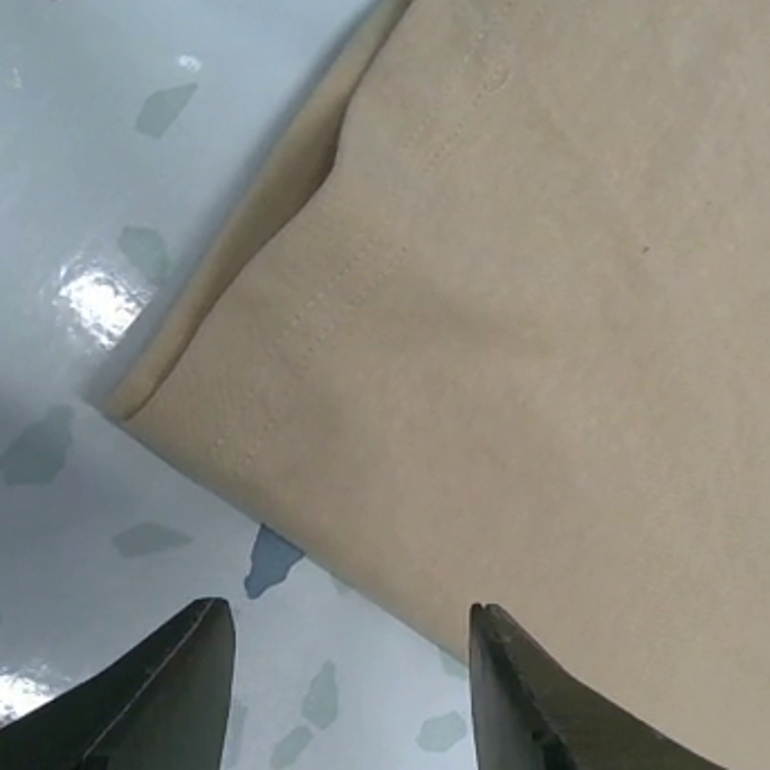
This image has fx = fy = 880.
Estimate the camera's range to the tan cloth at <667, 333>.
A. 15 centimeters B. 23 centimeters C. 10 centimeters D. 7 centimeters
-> B.
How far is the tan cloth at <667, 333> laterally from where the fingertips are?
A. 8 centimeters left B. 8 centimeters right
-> B.
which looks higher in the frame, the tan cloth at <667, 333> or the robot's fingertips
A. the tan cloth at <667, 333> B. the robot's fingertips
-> A.
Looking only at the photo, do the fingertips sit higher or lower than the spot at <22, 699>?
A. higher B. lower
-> A.
